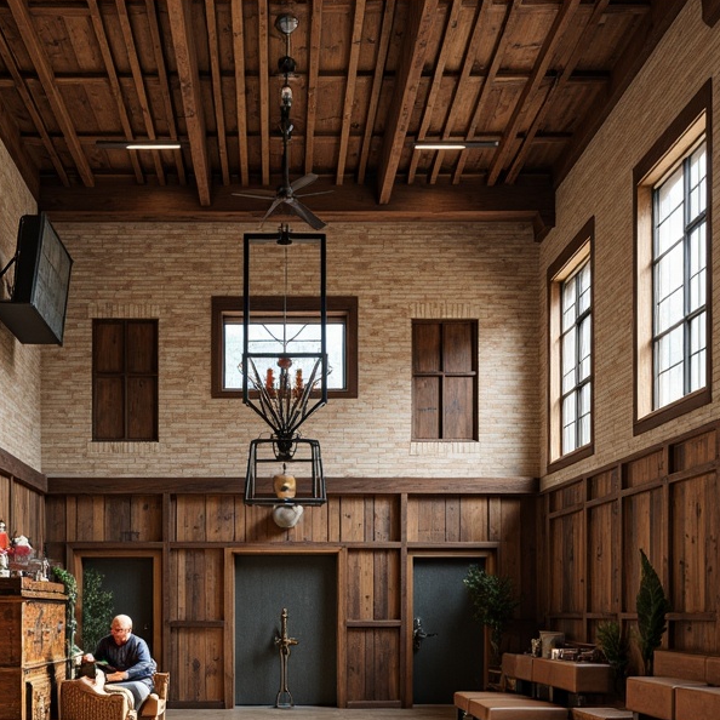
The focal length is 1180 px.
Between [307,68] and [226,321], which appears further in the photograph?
[226,321]

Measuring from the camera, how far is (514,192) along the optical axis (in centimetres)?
1512

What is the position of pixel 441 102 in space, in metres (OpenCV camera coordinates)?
(0.87, -2.76, 12.94)

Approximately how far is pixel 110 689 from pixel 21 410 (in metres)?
4.64

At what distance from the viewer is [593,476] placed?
41.3 ft

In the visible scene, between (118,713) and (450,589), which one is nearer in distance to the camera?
(118,713)

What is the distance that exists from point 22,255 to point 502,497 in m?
6.88

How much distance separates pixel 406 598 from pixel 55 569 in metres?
4.40

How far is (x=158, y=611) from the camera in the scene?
14.6 metres

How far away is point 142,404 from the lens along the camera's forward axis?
15014 mm

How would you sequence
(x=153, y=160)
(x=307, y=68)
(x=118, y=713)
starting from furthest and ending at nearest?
1. (x=153, y=160)
2. (x=307, y=68)
3. (x=118, y=713)

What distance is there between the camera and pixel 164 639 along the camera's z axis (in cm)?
1455

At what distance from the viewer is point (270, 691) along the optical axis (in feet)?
48.5

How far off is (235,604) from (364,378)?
3322 millimetres

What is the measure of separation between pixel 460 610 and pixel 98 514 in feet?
15.7

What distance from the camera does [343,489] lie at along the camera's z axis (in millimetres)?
14828

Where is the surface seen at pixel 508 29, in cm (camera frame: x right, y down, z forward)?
(135, -303, 1117)

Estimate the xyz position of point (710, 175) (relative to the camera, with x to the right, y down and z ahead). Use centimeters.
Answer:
(270, -142, 945)

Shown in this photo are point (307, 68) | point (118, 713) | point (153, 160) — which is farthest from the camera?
point (153, 160)

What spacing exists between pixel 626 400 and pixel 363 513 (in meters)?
4.53

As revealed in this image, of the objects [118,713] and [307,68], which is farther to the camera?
[307,68]

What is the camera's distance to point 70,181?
14.8m

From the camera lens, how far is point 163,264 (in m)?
15.2
